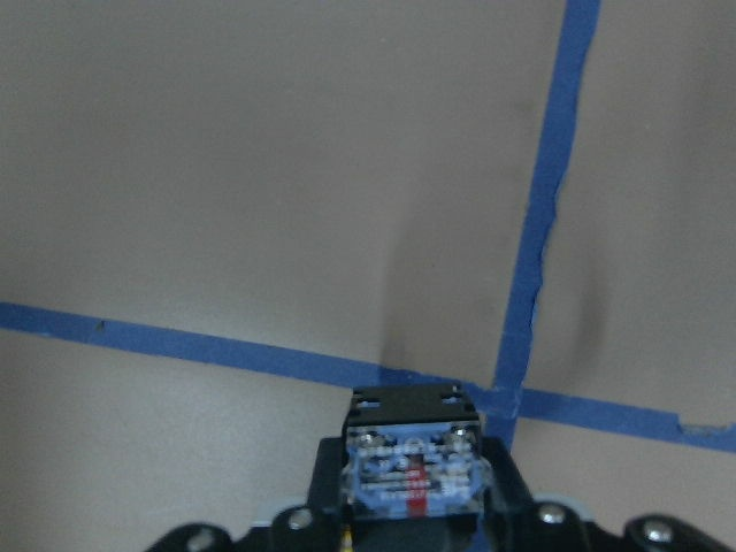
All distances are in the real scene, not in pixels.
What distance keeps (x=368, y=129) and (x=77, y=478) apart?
16.1 centimetres

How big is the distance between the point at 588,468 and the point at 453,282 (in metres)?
0.075

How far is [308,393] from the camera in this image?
18.0 cm

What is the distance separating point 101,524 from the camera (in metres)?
0.194

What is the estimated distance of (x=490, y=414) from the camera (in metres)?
0.175

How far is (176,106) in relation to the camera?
6.79 inches

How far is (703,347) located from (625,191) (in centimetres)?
5.5

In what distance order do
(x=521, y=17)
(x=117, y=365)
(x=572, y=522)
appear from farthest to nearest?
(x=117, y=365) > (x=521, y=17) > (x=572, y=522)

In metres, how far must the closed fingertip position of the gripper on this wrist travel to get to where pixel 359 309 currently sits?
0.052

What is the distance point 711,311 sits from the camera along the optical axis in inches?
6.47

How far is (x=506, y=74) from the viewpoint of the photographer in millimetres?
161

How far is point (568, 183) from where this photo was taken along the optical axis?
164mm

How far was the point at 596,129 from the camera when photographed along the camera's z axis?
161 mm

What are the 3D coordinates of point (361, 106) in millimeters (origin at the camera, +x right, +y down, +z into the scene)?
(-2, -53, 166)

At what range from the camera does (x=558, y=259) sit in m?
0.167

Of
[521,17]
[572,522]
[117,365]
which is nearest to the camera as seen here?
[572,522]

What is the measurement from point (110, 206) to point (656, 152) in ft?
0.571

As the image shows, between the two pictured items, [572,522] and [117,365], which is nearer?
[572,522]

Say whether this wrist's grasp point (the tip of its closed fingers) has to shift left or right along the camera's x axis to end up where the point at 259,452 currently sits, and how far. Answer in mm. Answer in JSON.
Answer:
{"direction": "left", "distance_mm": 50}

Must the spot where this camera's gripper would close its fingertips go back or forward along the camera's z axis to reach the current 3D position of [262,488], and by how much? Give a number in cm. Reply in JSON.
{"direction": "forward", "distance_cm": 2.5}

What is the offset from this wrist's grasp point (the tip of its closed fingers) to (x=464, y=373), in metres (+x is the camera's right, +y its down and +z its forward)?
(0.019, -0.027, 0.014)

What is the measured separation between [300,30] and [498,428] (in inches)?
5.57

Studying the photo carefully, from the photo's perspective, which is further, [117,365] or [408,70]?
[117,365]

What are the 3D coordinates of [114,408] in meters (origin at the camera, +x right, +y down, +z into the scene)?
(-0.090, 0.046, 0.187)

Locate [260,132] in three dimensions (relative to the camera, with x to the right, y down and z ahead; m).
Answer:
(-0.035, -0.046, 0.171)

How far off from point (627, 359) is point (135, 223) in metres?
0.166

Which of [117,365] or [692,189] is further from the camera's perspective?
[117,365]
